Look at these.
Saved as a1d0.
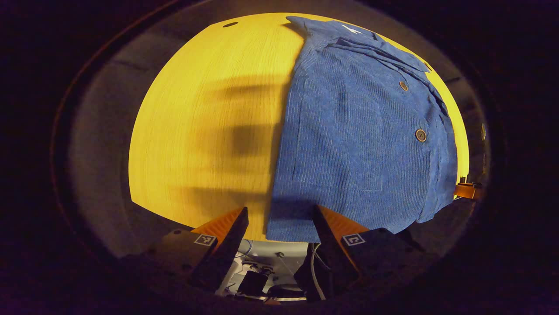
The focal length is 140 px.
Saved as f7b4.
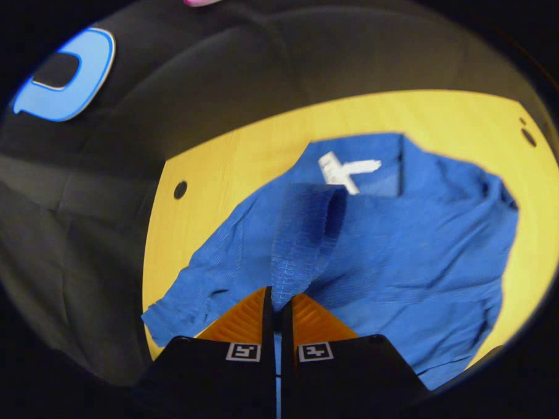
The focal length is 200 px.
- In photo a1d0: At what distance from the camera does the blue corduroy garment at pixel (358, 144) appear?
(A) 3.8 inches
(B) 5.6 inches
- (B)
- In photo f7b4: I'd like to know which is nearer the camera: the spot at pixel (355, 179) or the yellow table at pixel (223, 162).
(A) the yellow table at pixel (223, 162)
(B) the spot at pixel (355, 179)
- (B)
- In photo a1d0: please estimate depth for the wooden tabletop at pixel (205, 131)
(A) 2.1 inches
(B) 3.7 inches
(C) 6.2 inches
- (C)
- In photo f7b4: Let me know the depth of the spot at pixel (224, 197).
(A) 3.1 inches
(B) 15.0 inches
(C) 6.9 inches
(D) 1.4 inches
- (B)
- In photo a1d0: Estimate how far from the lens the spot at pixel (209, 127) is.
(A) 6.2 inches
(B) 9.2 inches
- (A)
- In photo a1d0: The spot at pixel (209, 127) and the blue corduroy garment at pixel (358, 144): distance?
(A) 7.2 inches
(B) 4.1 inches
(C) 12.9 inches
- (A)
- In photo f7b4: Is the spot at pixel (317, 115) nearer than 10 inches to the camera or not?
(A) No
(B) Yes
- (A)
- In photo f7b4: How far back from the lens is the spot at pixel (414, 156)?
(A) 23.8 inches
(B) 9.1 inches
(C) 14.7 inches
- (B)
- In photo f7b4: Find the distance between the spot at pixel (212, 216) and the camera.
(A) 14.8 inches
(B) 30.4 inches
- (A)
